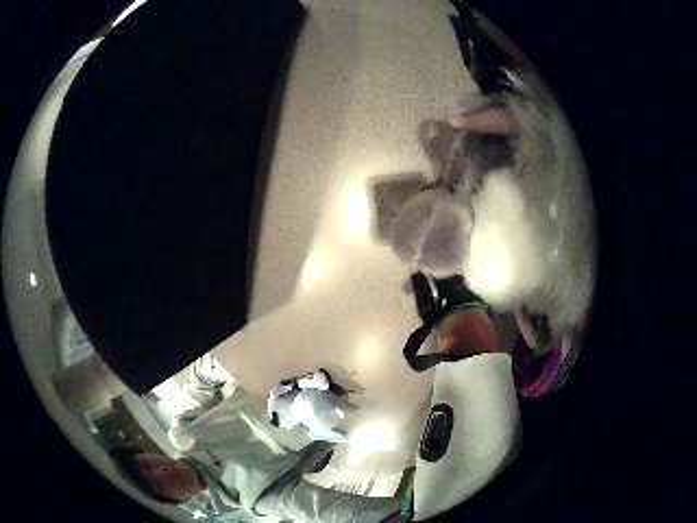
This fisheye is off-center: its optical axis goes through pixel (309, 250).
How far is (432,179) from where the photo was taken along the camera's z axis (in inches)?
2.87

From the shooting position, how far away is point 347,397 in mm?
137

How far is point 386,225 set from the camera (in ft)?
0.294
